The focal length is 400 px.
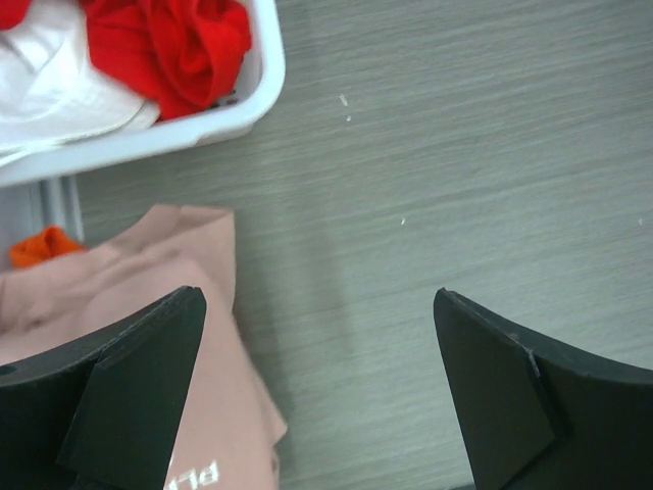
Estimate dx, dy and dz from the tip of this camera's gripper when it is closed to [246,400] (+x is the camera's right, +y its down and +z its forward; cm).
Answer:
(-5.0, 8.4, 11.6)

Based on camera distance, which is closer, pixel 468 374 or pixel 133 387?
pixel 133 387

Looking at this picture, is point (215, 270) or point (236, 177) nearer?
point (215, 270)

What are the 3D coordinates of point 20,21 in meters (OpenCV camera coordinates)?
(-0.220, -0.162, 0.286)

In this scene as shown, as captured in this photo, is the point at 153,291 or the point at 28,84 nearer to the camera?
the point at 153,291

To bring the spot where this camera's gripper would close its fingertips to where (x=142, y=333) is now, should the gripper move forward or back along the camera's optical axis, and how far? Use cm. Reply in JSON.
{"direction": "back", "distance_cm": 5.0}

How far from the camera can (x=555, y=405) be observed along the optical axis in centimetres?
7.3

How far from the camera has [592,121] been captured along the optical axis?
1.150ft

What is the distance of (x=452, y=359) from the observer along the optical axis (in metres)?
0.129

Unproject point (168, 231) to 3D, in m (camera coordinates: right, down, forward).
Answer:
(-0.130, -0.013, 0.327)

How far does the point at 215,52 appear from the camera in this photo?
0.263 m

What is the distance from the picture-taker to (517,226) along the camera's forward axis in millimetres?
339

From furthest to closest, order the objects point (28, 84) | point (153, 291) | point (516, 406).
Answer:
point (28, 84), point (153, 291), point (516, 406)

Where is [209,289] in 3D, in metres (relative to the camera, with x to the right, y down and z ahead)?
(-0.076, 0.027, 0.258)

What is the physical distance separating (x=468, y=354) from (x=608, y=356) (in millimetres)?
290

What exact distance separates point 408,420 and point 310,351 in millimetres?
96

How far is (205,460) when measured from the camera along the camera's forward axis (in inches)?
10.14

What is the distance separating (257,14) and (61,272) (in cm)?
21.8

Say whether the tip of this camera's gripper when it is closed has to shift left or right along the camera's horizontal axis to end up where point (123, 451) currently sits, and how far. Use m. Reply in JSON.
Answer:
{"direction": "left", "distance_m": 0.043}

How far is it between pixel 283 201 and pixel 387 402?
186mm

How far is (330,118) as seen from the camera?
1.153ft

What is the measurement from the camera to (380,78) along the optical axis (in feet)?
1.169

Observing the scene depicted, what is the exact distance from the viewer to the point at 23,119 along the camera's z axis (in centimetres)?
28.0

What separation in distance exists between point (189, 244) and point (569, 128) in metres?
0.335

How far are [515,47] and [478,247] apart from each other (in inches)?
7.40

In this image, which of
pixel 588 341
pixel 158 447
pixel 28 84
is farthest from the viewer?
pixel 588 341

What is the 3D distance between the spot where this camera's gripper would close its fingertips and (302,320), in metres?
0.186
